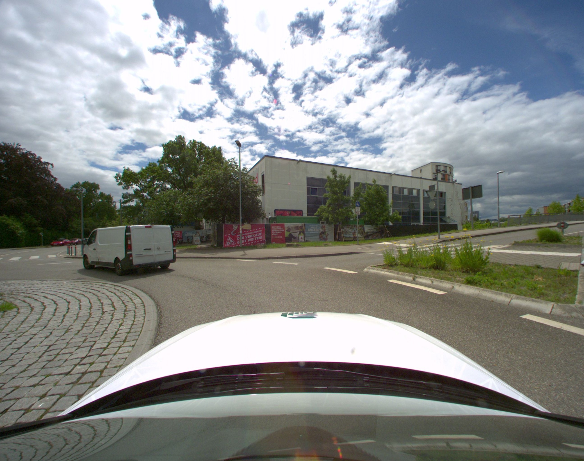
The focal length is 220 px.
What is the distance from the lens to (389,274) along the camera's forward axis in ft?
21.9

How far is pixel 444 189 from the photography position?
41859 mm

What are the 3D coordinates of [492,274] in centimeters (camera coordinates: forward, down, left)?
(557, 114, -500)

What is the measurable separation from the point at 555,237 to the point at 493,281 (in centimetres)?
1045

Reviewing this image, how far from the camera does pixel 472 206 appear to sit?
2214 centimetres

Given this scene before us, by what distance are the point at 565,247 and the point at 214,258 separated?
17112 mm

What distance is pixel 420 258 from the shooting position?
727cm

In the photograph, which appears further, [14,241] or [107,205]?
[107,205]

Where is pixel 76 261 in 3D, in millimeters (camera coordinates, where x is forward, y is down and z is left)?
(14144, 2047, 14196)

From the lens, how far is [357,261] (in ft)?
31.5

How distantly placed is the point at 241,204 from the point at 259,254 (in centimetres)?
632

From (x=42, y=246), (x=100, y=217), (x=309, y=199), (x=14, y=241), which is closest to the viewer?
(x=309, y=199)

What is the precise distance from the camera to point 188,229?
4074 centimetres

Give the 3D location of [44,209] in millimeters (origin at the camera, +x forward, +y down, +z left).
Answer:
(51165, -4633, 58969)

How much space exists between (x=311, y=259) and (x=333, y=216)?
11510 millimetres

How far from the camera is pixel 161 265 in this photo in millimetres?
8604

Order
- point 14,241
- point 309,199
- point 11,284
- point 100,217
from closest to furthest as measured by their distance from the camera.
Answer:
point 11,284 → point 309,199 → point 14,241 → point 100,217

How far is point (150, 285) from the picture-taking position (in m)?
6.74

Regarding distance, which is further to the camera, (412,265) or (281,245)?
(281,245)

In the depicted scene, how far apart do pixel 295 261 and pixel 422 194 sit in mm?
36826

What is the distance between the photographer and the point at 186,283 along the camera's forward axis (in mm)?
6748

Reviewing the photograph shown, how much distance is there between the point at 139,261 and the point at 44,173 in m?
71.4

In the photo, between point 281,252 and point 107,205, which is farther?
point 107,205
